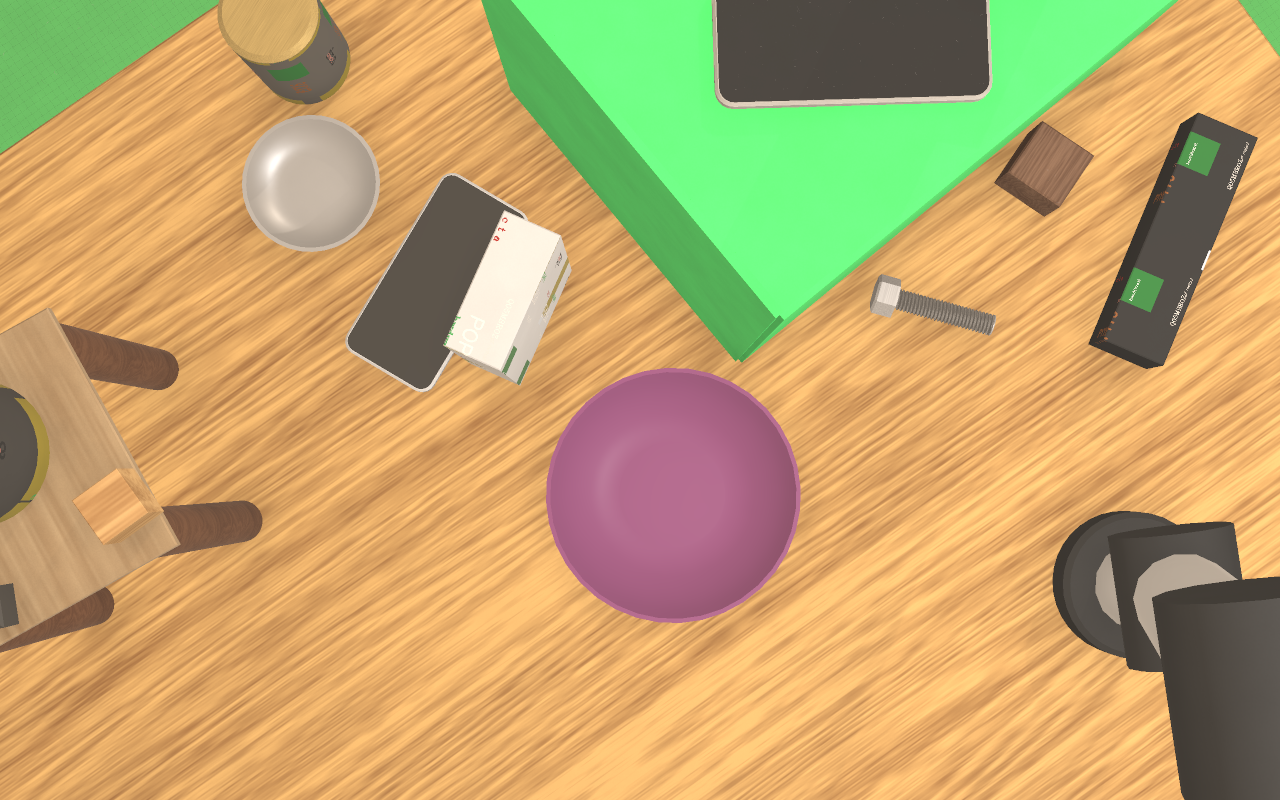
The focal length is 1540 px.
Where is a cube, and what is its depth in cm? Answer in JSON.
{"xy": [117, 505], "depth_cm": 85.2}
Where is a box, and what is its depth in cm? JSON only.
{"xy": [1173, 241], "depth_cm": 108.2}
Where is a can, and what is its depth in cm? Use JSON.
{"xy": [288, 46], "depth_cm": 100.1}
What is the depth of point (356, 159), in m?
1.112
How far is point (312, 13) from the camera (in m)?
1.003
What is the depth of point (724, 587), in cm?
108.5
